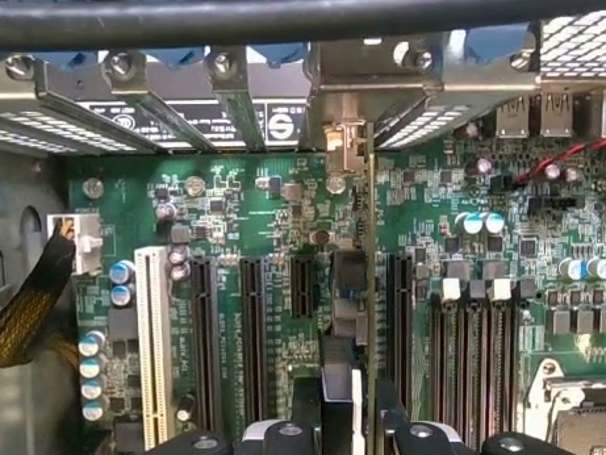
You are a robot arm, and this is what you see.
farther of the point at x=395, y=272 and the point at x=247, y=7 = The point at x=395, y=272
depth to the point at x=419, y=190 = 9 in
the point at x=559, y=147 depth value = 9 in
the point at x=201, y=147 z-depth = 8 in
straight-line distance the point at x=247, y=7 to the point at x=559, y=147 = 7 in
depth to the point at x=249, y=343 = 8 in
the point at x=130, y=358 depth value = 8 in
